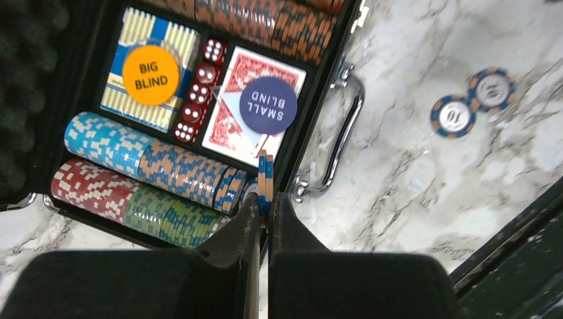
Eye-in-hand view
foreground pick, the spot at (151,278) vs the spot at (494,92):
the spot at (151,278)
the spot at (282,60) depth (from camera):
0.244m
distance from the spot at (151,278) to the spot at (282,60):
0.235m
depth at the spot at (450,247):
0.275m
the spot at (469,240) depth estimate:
0.273m
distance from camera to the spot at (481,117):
0.262m
